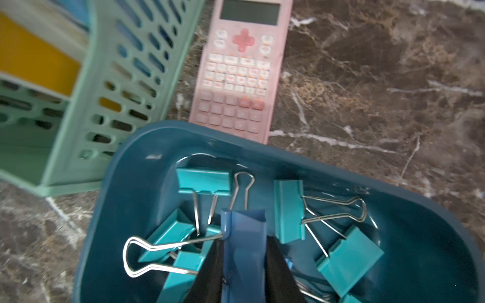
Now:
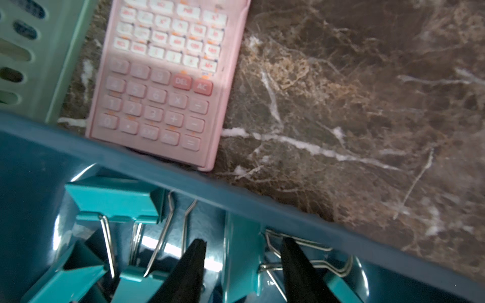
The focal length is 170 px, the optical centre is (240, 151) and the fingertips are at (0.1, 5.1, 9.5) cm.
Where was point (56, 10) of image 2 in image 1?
[170, 67]
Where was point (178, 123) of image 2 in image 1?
[243, 128]
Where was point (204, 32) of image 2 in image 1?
[257, 72]
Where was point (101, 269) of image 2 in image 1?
[192, 227]
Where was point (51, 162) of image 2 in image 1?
[166, 155]
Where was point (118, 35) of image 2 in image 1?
[205, 78]
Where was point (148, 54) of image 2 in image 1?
[224, 88]
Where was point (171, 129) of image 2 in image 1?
[239, 132]
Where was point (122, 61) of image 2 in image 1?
[208, 93]
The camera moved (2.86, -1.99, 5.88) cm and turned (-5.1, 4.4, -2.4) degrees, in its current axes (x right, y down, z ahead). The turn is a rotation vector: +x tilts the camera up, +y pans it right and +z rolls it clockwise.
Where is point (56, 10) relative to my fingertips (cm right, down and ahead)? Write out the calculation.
In image 1: (170, 67)
Lens distortion: small
Without the rotation = (170, 67) rotated by (5.1, -4.4, 2.4) degrees = (154, 40)
Shift in x = 154 − 56 = 98 px
Pixels from centre = 154 − 240 = -86 px
Depth = (focal length × move right − pixels from centre × move ahead) ÷ shift = (170 × 2.86 − (-86) × 5.88) ÷ 98 = (486.2 − (-505.68)) ÷ 98 = 991.88 ÷ 98 = 10.1 cm
Right of the camera ≈ -10.9 cm
Down from the camera ≈ -7.8 cm
Offset = (right, down, depth) − fingertips = (-10.9, -7.8, 10.1) − (0.1, 5.1, 9.5) = (-11.0, -12.9, 0.6) cm
Between the fingers? no
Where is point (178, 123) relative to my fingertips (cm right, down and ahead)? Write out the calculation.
In image 1: (243, 128)
Lens distortion: small
Without the rotation = (243, 128) rotated by (5.1, -4.4, 2.4) degrees = (231, 112)
Shift in x = 231 − 178 = 53 px
Pixels from centre = 231 − 240 = -9 px
Depth = (focal length × move right − pixels from centre × move ahead) ÷ shift = (170 × 2.86 − (-9) × 5.88) ÷ 53 = (486.2 − (-52.92)) ÷ 53 = 539.12 ÷ 53 = 10.2 cm
Right of the camera = (x − centre x) × depth ÷ focal length = (178 − 240) × 10.2 ÷ 170 = -3.7 cm
Down from the camera = (y − centre y) × depth ÷ focal length = (123 − 151) × 10.2 ÷ 170 = -1.7 cm
Offset = (right, down, depth) − fingertips = (-3.7, -1.7, 10.2) − (0.1, 5.1, 9.5) = (-3.8, -6.8, 0.7) cm
Between the fingers? no
